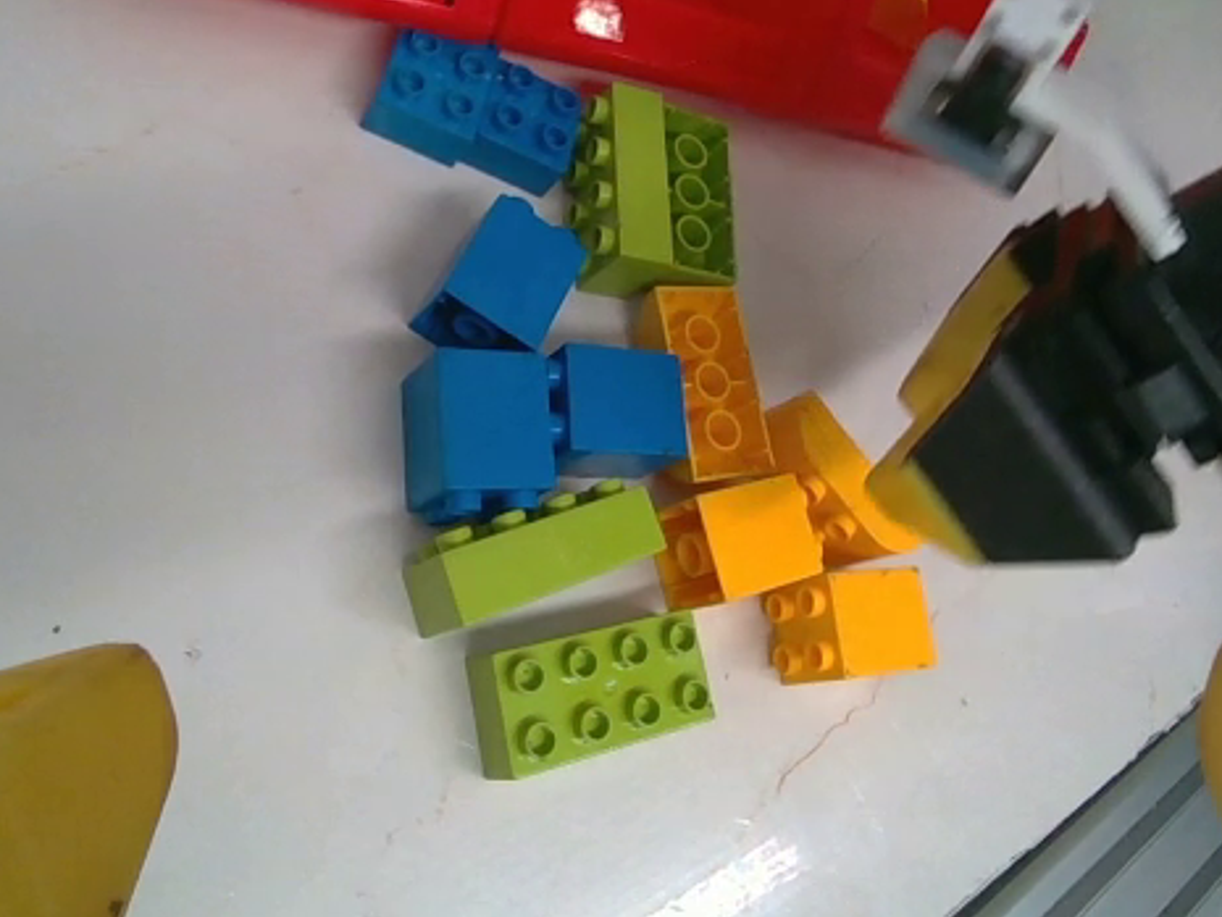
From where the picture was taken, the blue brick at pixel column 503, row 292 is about 11 inches away.
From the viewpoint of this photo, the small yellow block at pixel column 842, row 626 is 12 inches away.
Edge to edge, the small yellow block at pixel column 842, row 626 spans 1 inch.
